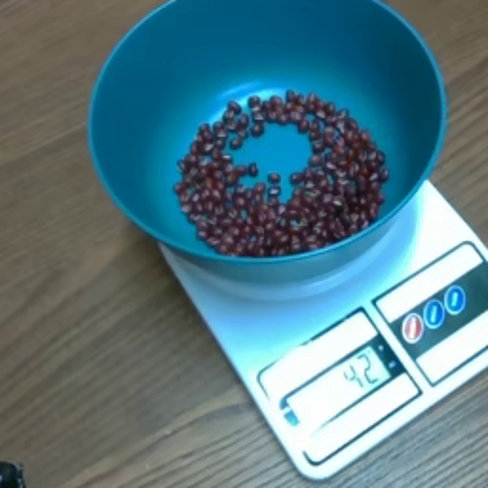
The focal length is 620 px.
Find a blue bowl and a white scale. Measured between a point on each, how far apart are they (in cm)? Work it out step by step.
Blue bowl: pixel (266, 33), depth ≈ 34.6 cm
White scale: pixel (352, 344), depth ≈ 32.7 cm
Difference in the image plane ≈ 17.9 cm
Depth difference = 34.6 - 32.7 = 1.9 cm
Straight-line distance = √(difference in the image plane² + depth difference²) = √(17.9² + 1.9²) = 18.0 cm
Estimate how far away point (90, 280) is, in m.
0.367
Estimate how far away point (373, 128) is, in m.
0.353
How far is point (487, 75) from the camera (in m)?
0.428
